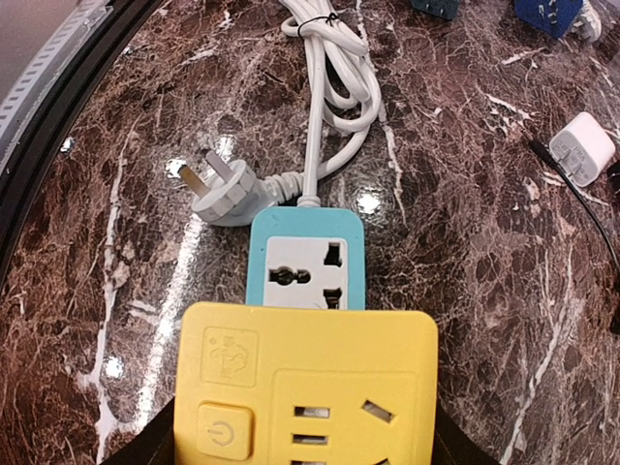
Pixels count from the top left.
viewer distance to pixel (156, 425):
2.9 inches
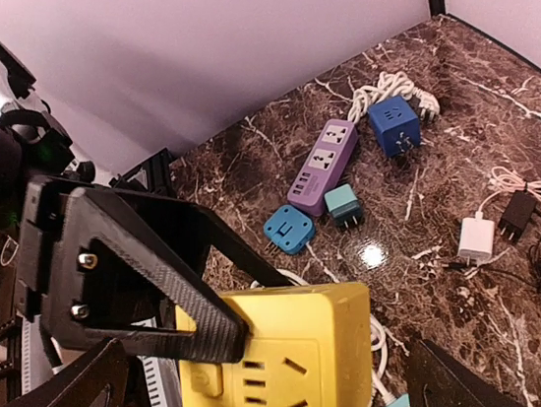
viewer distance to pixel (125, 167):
27.8 inches
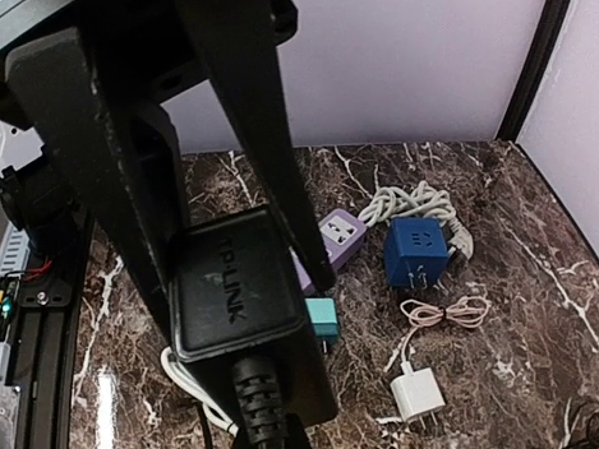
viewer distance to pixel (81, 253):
19.2 inches
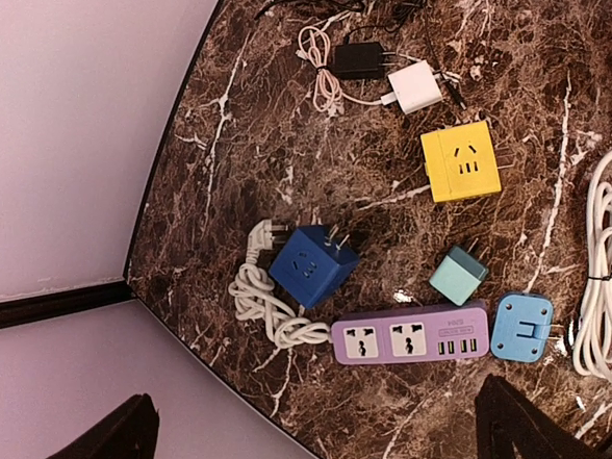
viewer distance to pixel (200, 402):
18.7 inches
